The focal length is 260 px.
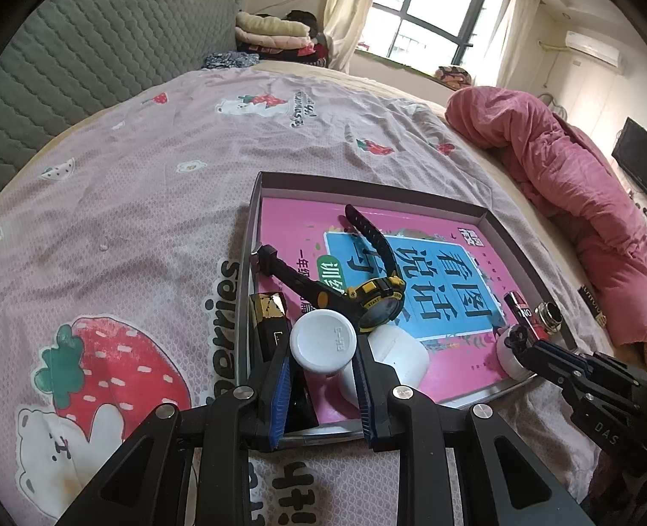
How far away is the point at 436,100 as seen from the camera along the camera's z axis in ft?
7.675

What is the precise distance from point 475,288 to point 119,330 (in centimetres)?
30.3

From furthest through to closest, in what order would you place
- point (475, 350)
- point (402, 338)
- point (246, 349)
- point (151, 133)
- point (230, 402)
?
point (151, 133) → point (475, 350) → point (402, 338) → point (246, 349) → point (230, 402)

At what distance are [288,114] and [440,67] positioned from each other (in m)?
2.756

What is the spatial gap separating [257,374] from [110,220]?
209 mm

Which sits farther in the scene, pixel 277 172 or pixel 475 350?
pixel 277 172

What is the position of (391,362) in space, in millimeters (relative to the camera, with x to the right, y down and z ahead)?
(38, 56, 138)

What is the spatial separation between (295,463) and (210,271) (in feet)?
0.468

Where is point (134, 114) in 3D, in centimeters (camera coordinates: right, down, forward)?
(-36.2, -29.2, 34.8)

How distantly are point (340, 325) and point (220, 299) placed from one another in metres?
0.102

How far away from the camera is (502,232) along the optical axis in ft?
0.939

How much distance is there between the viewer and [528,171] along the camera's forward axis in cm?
59.8

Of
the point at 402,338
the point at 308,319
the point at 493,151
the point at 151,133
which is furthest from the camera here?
the point at 493,151

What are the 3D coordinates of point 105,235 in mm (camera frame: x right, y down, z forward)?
(-189, -26, 169)

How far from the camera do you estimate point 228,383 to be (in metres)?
0.131

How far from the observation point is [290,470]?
0.345 ft

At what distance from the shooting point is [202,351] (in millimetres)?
140

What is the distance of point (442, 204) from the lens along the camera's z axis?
300mm

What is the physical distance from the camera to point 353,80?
1147mm

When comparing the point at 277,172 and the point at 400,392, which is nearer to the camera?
the point at 400,392

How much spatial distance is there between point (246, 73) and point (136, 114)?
477 mm

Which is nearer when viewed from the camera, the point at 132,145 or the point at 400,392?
the point at 400,392

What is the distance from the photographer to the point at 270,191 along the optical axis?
25.4 cm
